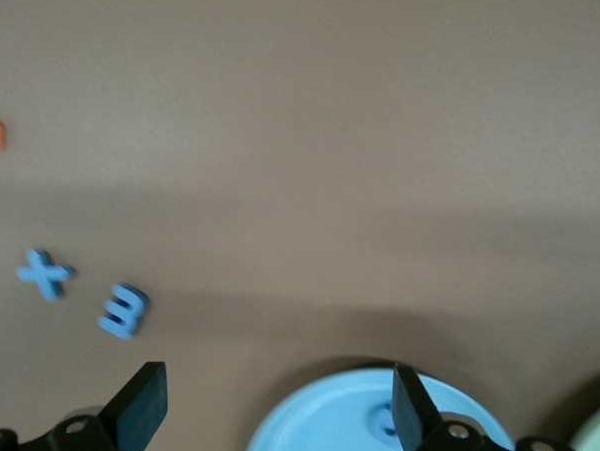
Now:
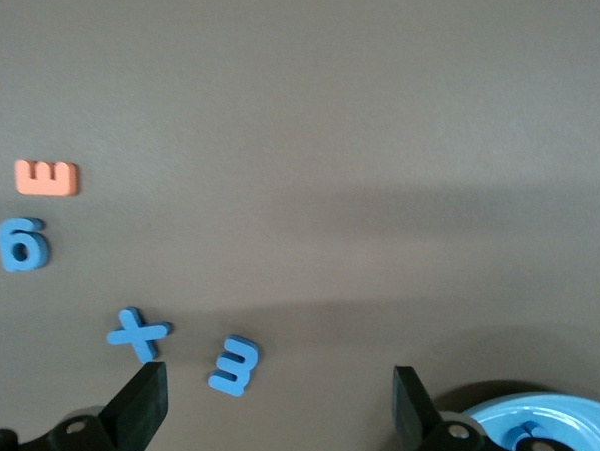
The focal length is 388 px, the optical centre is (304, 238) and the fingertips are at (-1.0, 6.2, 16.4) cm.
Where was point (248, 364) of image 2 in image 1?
[134, 311]
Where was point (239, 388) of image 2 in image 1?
[125, 331]
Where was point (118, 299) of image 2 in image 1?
[29, 241]
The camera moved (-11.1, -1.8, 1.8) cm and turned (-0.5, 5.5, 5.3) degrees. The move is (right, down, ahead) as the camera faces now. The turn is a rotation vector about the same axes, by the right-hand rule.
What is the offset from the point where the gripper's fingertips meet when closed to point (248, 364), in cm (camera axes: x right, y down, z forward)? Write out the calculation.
Same point in image 1: (134, 311)
Lens distortion: small
With the camera's turn undone = (134, 311) rotated by (0.5, -5.5, -5.3) degrees = (96, 329)
Disparity in x = 96 − 248 = -152 px
Pixels from centre = 96 − 304 = -208 px
Depth = (focal length × move right − pixels from centre × move ahead) ÷ disparity = (388 × (-11.1) − (-208) × 1.8) ÷ (-152) = (-4306.8 − (-374.4)) ÷ (-152) = -3932.4 ÷ (-152) = 25.9 cm
Right of the camera = (x − centre x) × depth ÷ focal length = (248 − 304) × 25.9 ÷ 388 = -3.7 cm
Down from the camera = (y − centre y) × depth ÷ focal length = (364 − 238) × 25.9 ÷ 388 = 8.4 cm
From the fingertips = (right, down, depth) − fingertips = (-3.7, 8.4, 25.9) − (-1.0, 6.2, 16.4) = (-2.7, 2.2, 9.5) cm
Between the fingers? no
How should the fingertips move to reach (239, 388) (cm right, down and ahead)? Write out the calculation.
Same point in image 1: (125, 331)
Lens distortion: small
With the camera's turn undone = (125, 331) rotated by (0.5, -5.5, -5.3) degrees = (88, 351)
Disparity in x = 88 − 239 = -151 px
Pixels from centre = 88 − 304 = -216 px
Depth = (focal length × move right − pixels from centre × move ahead) ÷ disparity = (388 × (-11.1) − (-216) × 1.8) ÷ (-151) = (-4306.8 − (-388.8)) ÷ (-151) = -3918 ÷ (-151) = 25.9 cm
Right of the camera = (x − centre x) × depth ÷ focal length = (239 − 304) × 25.9 ÷ 388 = -4.3 cm
Down from the camera = (y − centre y) × depth ÷ focal length = (388 − 238) × 25.9 ÷ 388 = 10.0 cm
From the fingertips = (right, down, depth) − fingertips = (-4.3, 10.0, 25.9) − (-1.0, 6.2, 16.4) = (-3.3, 3.8, 9.5) cm
Between the fingers? no
